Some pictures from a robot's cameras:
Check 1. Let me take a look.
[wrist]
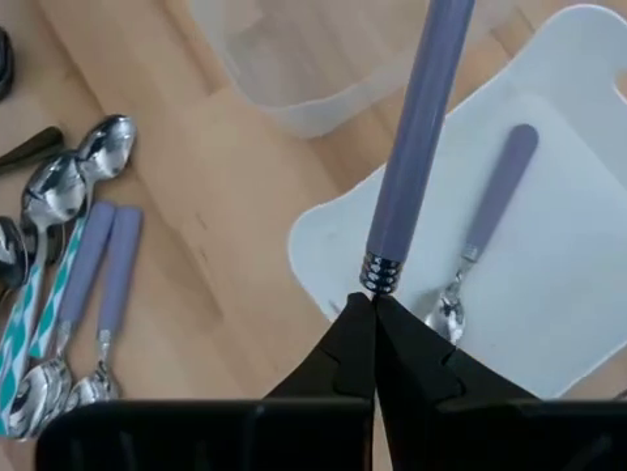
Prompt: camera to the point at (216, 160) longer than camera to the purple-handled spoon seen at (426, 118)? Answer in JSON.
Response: {"estimate": true}

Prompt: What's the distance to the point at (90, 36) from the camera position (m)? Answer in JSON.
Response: {"estimate_m": 0.321}

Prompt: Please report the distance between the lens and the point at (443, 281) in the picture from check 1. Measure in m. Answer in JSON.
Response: {"estimate_m": 0.265}

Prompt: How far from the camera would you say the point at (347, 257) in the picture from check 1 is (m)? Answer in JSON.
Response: {"estimate_m": 0.277}

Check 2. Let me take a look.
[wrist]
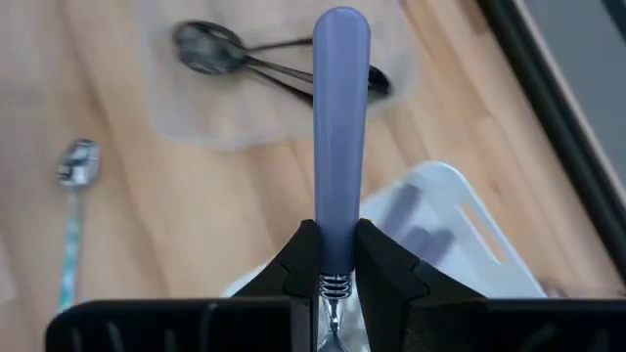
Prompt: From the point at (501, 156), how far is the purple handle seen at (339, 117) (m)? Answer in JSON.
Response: {"estimate_m": 0.267}

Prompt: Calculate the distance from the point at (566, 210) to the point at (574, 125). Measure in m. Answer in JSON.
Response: {"estimate_m": 0.078}

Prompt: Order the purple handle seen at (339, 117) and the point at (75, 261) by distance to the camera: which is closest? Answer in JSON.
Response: {"estimate": "purple handle seen at (339, 117)"}

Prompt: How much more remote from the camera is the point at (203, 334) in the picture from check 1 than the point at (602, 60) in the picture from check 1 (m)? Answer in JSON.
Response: {"estimate_m": 0.087}

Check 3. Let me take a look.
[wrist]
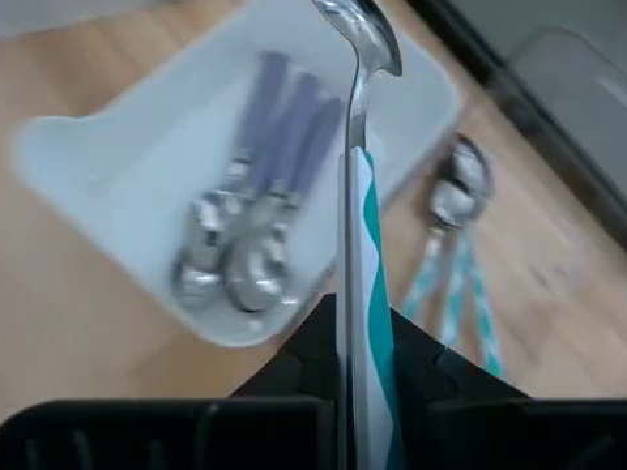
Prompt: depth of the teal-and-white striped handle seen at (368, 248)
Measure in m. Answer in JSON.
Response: {"estimate_m": 0.086}

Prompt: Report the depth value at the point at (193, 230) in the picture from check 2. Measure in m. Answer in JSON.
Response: {"estimate_m": 0.309}

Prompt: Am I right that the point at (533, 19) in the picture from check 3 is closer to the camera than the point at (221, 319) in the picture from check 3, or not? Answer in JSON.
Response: {"estimate": false}

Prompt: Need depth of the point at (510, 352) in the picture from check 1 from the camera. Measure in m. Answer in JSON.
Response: {"estimate_m": 0.256}

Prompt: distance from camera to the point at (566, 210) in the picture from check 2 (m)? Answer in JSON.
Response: {"estimate_m": 0.286}

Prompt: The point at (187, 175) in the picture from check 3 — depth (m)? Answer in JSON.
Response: {"estimate_m": 0.270}

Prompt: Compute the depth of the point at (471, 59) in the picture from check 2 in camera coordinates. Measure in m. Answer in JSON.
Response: {"estimate_m": 0.307}

